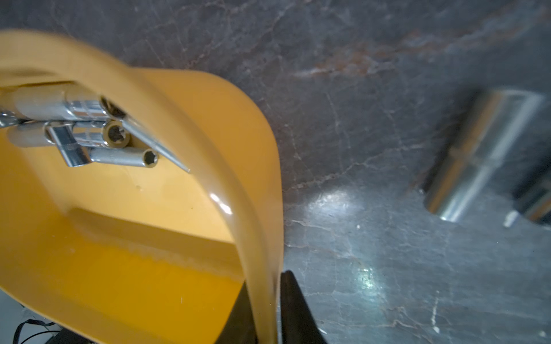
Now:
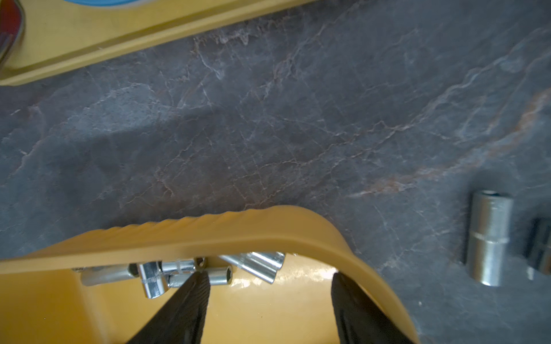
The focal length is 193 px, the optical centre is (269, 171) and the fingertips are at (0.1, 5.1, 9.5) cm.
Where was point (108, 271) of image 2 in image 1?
[29, 134]
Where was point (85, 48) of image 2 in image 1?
out of view
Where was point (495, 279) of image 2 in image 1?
[454, 215]
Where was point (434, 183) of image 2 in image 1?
[425, 65]
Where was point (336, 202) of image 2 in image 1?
[276, 83]
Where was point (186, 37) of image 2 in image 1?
out of view
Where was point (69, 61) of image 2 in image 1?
out of view
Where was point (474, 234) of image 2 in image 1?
[455, 152]
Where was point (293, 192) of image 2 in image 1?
[220, 60]
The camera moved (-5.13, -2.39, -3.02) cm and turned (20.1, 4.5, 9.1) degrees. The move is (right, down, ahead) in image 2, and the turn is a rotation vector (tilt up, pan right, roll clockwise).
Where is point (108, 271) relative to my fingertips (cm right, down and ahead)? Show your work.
In image 1: (29, 134)
Lens distortion: small
With the camera's turn undone = (29, 134) rotated by (-20.1, -4.5, -9.1) degrees = (-20, 248)
Parallax in x = -20 - 108 = -128 px
Pixels from centre = -20 - 269 = -289 px
Depth = (focal length * move right - pixels from centre * move ahead) / parallax = (193 * (-5.13) - (-289) * (-3.02)) / (-128) = (-990.09 - 872.78) / (-128) = -1862.87 / (-128) = 14.6 cm
Right of the camera ≈ -12.3 cm
Down from the camera ≈ 7.1 cm
Offset = (right, down, depth) - fingertips = (-12.3, 7.1, 14.6) - (0.1, 5.1, 9.5) = (-12.4, 2.0, 5.1) cm
If I closed now, would that point be between the fingertips? no
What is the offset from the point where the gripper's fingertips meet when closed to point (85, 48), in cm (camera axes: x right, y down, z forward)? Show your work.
In image 1: out of view, so can't triangulate
Depth by eye ≈ 13.1 cm
Right of the camera ≈ -12.6 cm
Down from the camera ≈ -7.8 cm
Offset = (right, down, depth) - fingertips = (-12.6, -7.8, 13.1) - (0.1, 5.1, 9.5) = (-12.7, -12.9, 3.6) cm
If I closed now, would that point be between the fingertips? no
